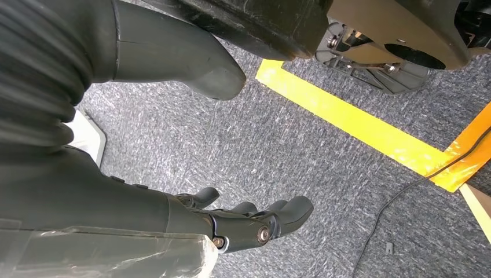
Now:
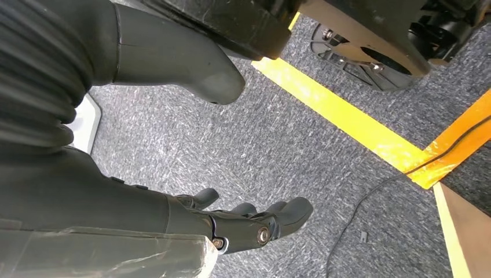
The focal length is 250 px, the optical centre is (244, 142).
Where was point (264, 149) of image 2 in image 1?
[275, 162]
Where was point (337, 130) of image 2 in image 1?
[350, 137]
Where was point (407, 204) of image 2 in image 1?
[433, 209]
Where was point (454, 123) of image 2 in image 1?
[474, 121]
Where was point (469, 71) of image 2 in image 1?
[484, 66]
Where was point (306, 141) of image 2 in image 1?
[318, 151]
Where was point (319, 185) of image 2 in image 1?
[336, 195]
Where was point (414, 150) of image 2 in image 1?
[434, 152]
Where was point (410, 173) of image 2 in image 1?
[432, 176]
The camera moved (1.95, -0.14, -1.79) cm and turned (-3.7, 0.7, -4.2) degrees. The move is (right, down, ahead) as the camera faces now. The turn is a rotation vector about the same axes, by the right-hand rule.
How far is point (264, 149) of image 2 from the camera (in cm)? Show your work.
Same point in image 1: (275, 162)
Lens distortion: small
Corrected for the turn = (275, 162) rotated by (3.7, -0.7, 4.2) degrees = (271, 148)
Disparity in x = 271 - 264 = 7 px, too small to triangulate
Depth by eye ≈ 78.4 cm
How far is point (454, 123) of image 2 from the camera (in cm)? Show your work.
Same point in image 1: (474, 121)
Lens distortion: small
Corrected for the turn = (474, 121) rotated by (3.7, -0.7, 4.2) degrees = (471, 122)
Disparity in x = 471 - 454 = 17 px
Pixels from centre = 471 - 244 = 227 px
Depth = (focal length · move right - pixels from centre · move ahead) / disparity = (250 · 1.95 - 227 · (-1.79)) / 17 = (487.5 - (-406.33)) / 17 = 893.83 / 17 = 52.6 cm
